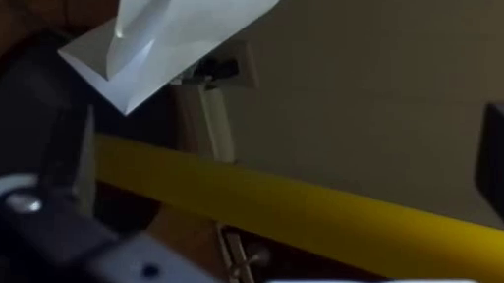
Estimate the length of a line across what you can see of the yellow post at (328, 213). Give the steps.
True size ≈ 6.6 cm
Edges: (318, 254), (334, 190)
Size in the image = √((334 - 318)² + (254 - 190)²) = 66 px
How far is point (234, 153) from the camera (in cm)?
121.3
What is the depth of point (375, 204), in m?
0.685
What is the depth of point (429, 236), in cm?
62.4
